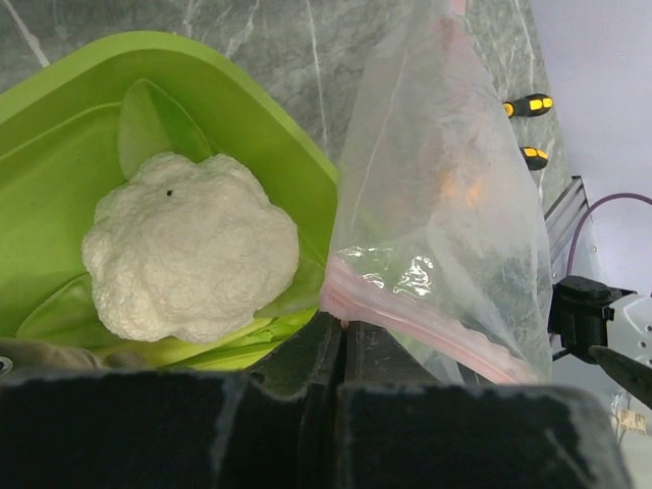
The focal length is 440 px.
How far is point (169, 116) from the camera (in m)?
0.259
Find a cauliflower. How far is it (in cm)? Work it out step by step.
Pixel: (193, 245)
Opposite edges: (103, 321), (262, 188)
Size in pixels = √((262 - 103)² + (321 - 188)²) = 207 px
True size ≈ 11.0 cm
Depth = focal length × true size / size in pixels = 440 × 11.0 / 207 = 23.4 cm
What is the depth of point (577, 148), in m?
0.711
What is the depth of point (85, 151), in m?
0.255
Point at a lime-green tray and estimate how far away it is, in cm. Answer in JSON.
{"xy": [28, 152], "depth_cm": 22.4}
